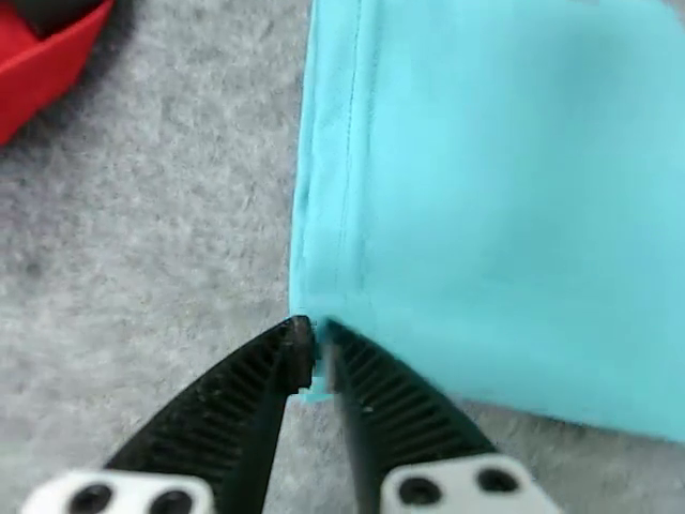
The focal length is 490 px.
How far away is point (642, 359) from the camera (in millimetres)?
170

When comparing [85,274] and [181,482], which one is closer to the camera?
[181,482]

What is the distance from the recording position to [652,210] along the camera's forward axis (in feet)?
0.546

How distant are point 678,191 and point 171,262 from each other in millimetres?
175

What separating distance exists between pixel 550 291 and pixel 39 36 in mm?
181

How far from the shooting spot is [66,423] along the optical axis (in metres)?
0.175

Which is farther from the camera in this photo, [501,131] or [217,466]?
[501,131]

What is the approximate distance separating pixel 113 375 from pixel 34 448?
40 mm

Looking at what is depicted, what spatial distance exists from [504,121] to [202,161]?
0.104 meters

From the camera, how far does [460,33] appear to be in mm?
167

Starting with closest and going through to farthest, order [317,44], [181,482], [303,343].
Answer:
[181,482], [303,343], [317,44]

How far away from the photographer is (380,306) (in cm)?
17.0

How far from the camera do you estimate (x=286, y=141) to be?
16.8cm

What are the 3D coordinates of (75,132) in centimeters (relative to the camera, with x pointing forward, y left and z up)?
(16.5, 8.6, 4.0)

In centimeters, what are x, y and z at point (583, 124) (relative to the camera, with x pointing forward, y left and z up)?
(16.5, -8.6, 4.3)

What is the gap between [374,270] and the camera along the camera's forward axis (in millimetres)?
169

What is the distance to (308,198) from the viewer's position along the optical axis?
0.167 meters

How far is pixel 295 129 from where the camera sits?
0.168 m

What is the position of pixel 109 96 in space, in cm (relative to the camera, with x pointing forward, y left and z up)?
(16.4, 7.4, 5.2)

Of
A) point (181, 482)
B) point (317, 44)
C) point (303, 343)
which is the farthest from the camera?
point (317, 44)

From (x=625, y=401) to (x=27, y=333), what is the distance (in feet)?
0.693

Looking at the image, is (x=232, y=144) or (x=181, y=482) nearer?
(x=181, y=482)

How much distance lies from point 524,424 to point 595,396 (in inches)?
1.03
